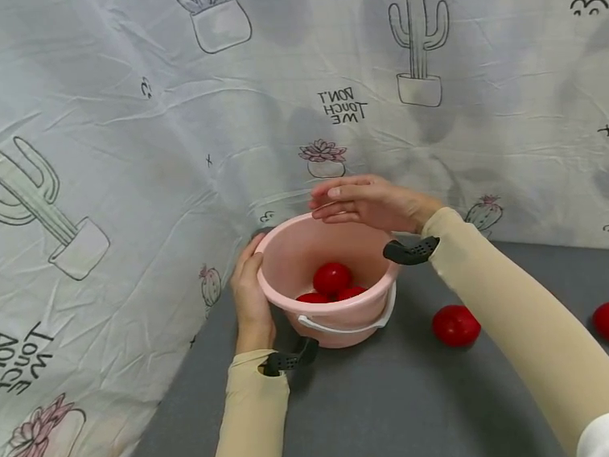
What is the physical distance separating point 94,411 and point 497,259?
46.5 cm

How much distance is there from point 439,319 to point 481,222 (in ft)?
0.785

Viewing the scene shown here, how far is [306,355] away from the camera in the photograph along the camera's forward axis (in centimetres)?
45.4

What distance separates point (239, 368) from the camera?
427 mm

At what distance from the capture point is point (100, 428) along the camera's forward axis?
44.3cm

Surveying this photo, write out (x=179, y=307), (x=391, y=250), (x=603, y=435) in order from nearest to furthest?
1. (x=603, y=435)
2. (x=391, y=250)
3. (x=179, y=307)

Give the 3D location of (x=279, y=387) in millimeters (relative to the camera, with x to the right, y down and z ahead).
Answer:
(-28, 202, 428)

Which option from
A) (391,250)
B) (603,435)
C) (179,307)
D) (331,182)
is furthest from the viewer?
(179,307)

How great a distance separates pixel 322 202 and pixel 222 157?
225 millimetres

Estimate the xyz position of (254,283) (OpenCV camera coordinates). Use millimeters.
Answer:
(-59, 73, 458)

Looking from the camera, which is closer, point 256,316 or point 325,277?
point 256,316

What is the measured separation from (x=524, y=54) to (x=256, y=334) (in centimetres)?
48.9

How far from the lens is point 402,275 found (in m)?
0.615

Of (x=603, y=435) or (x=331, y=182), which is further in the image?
(x=331, y=182)

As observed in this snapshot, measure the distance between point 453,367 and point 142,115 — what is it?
510 millimetres

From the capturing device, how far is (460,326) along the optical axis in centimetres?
49.7

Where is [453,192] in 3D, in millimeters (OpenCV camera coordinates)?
(255, -68, 618)

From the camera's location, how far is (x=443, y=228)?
1.324 ft

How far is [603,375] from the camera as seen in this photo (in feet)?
0.874

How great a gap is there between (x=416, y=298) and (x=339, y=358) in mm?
161

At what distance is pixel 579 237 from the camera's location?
613mm

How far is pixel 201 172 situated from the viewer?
580 mm

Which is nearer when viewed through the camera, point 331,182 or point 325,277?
point 331,182
